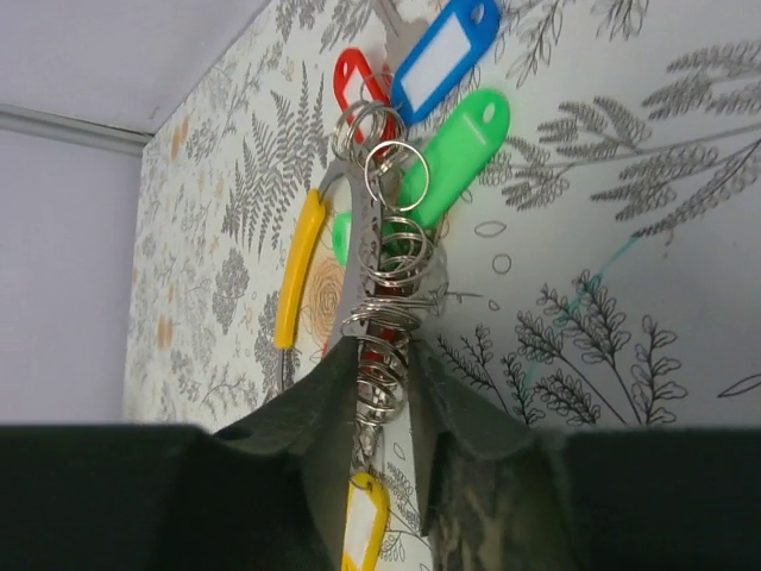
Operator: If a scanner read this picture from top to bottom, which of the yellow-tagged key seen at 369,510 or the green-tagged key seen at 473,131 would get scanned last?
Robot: the yellow-tagged key
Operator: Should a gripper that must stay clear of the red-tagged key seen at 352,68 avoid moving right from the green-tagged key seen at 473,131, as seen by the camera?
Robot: no
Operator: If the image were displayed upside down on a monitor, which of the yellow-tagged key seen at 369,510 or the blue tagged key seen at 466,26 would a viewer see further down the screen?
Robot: the blue tagged key
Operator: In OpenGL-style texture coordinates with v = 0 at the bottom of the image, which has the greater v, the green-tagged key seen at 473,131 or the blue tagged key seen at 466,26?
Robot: the blue tagged key
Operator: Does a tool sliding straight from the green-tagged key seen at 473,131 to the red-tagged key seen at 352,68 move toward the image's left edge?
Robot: yes
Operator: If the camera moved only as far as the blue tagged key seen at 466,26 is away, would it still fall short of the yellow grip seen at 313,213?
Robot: yes
